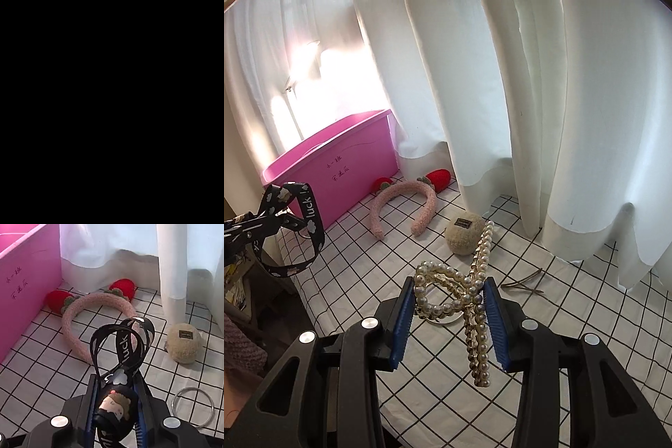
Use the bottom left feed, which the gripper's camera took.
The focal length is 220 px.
* **nearer the camera, the tabletop seen at x=44, y=379 or the spot at x=115, y=229:** the tabletop seen at x=44, y=379
* **sensor-to-spot at x=223, y=368 distance:** 14.4 in
* **depth margin the spot at x=76, y=360 over the spot at x=111, y=404:** 11.6 in
* **farthest of the spot at x=10, y=269 and the spot at x=65, y=249:** the spot at x=65, y=249
* **viewer distance to the spot at x=131, y=403:** 3.8 in
